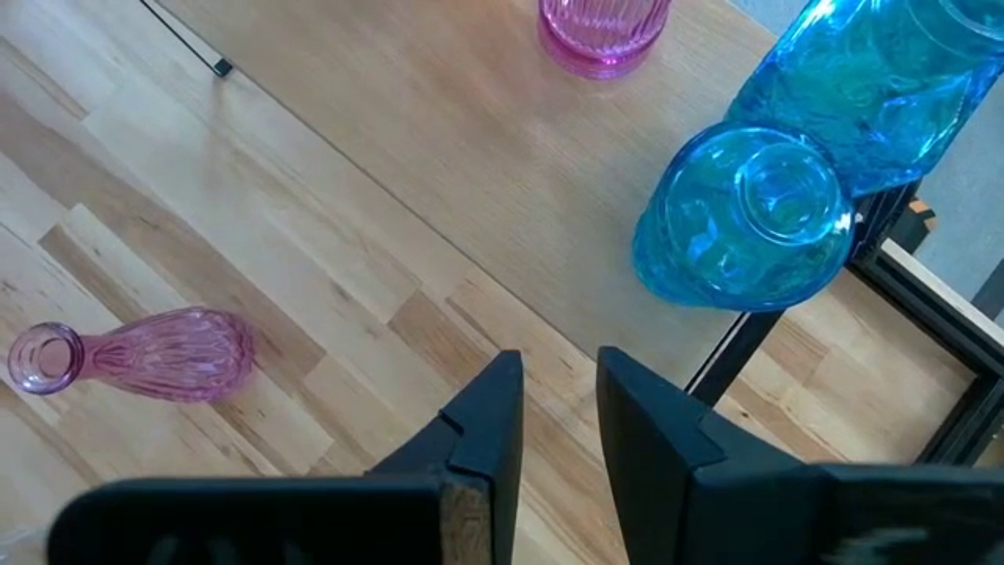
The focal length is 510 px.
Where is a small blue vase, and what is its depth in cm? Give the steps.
Pixel: (744, 234)
Endpoints: (735, 310), (755, 125)
Span in pixels = sqrt((755 - 735)^2 + (310 - 125)^2) = 186 px
Actual span: about 6.2 cm
Distance = focal length * actual span / span in pixels = 510 * 6.2 / 186 = 17.0 cm
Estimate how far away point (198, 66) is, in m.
0.415
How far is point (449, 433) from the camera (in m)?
0.067
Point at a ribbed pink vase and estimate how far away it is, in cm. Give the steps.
Pixel: (598, 32)
Endpoints: (542, 40), (654, 40)
Span in pixels = 654 - 542 = 112 px
Actual span: about 5.6 cm
Distance = focal length * actual span / span in pixels = 510 * 5.6 / 112 = 25.5 cm
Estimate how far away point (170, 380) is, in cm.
31.8
